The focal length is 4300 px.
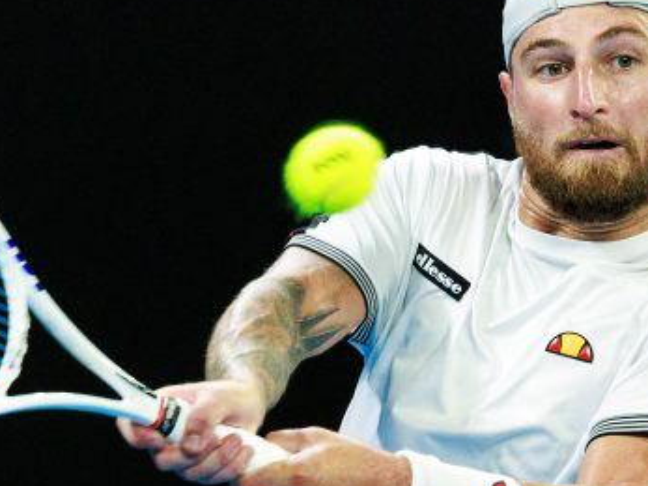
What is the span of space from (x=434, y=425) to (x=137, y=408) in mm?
1073

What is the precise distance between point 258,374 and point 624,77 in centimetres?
82

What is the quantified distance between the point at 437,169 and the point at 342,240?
1.06 feet

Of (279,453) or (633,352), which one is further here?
(633,352)

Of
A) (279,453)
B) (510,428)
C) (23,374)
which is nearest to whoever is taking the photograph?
(279,453)

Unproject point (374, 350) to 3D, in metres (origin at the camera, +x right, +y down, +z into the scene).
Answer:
(0.07, 0.16, 6.32)

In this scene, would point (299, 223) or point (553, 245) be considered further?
point (299, 223)

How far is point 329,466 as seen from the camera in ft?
16.2

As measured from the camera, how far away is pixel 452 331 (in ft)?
20.1

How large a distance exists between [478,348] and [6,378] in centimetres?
99

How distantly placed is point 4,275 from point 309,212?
114 cm

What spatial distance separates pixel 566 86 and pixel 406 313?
412mm

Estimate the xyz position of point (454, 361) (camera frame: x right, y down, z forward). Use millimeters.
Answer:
(184, 167, 6072)

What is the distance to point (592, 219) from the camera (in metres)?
6.22

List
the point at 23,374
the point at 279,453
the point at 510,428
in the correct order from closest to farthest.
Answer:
the point at 279,453 < the point at 510,428 < the point at 23,374

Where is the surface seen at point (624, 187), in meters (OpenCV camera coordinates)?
(0.43, -0.08, 6.16)

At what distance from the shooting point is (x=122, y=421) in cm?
510

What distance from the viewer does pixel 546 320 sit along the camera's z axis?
6.09 m

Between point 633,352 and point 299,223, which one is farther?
point 299,223

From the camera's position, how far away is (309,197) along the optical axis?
6549 mm

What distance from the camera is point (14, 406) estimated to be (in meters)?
5.08

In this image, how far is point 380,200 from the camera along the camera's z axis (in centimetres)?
639

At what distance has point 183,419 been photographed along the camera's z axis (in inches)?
197
